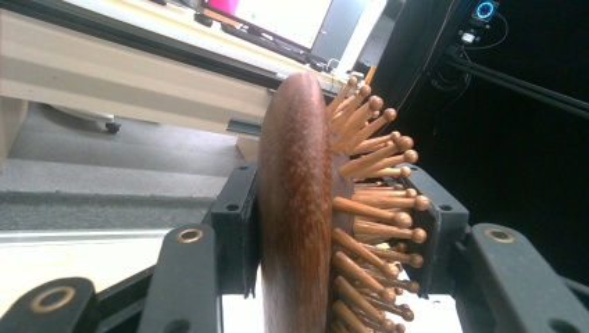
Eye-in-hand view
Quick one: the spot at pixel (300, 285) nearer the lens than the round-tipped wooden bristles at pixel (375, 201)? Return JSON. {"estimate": true}
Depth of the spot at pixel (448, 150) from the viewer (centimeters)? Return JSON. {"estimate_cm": 129.5}
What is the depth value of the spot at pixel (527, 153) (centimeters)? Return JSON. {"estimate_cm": 105.1}
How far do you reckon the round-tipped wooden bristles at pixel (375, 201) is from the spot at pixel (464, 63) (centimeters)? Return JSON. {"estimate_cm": 136.6}
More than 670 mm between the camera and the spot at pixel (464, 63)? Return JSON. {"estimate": true}
